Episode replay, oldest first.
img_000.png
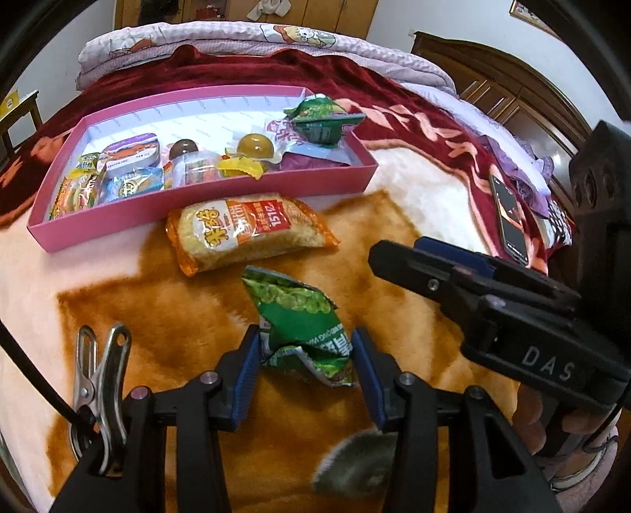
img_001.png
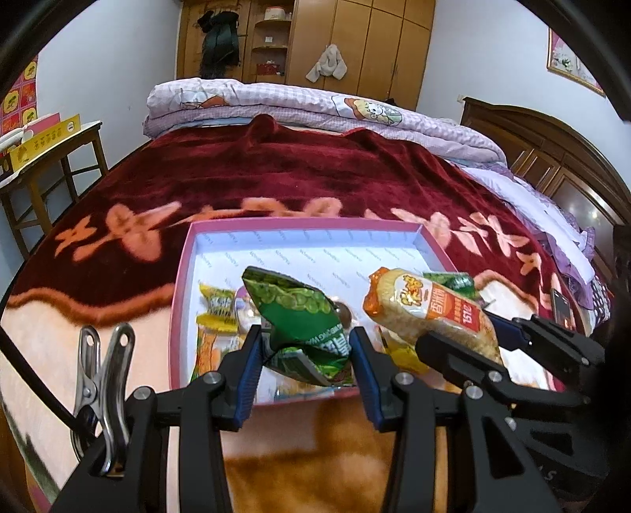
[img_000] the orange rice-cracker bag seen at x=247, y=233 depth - 0.130 meters.
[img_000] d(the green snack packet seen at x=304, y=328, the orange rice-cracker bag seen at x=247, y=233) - 0.064 meters.
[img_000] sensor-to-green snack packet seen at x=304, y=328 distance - 0.096 meters.
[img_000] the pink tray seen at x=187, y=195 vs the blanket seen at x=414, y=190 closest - The pink tray.
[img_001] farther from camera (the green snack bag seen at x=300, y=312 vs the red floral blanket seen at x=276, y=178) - The red floral blanket.
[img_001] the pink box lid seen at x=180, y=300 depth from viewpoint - 0.172 meters.
